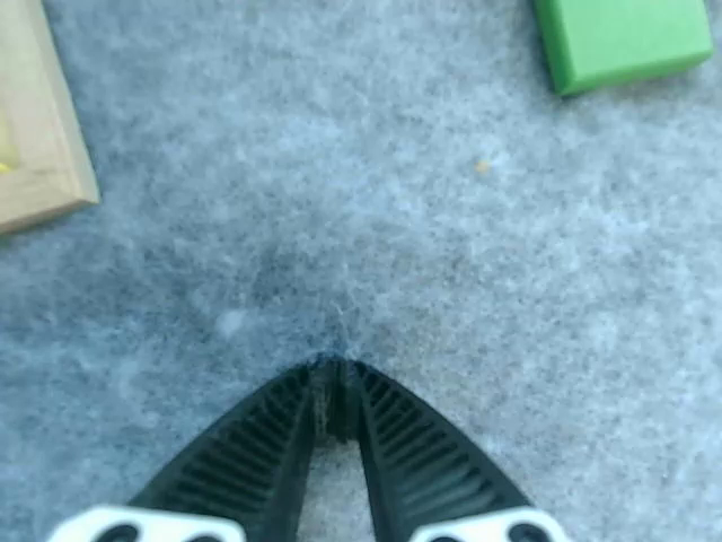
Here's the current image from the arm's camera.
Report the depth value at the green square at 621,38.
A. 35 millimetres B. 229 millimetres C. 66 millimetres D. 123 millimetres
D. 123 millimetres

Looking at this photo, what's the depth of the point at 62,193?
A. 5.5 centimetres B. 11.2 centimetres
B. 11.2 centimetres

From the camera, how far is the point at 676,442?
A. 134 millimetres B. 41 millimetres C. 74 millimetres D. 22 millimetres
A. 134 millimetres

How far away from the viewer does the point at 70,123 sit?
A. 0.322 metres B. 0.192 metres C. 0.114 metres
C. 0.114 metres

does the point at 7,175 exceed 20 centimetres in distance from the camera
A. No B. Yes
A. No

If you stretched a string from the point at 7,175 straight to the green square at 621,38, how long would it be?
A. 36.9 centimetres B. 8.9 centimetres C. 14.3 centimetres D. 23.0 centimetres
C. 14.3 centimetres

